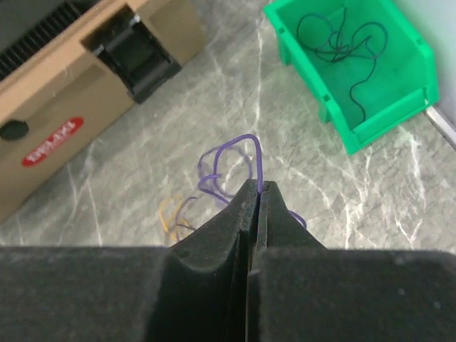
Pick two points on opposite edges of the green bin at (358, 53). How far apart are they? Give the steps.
Physical span: about 12.5 cm
Edges: (306, 83), (405, 18)
Apparent span = sqrt((405 - 306)^2 + (83 - 18)^2) = 118 px
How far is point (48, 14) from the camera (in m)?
0.398
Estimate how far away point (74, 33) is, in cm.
29.0
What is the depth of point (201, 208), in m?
0.425
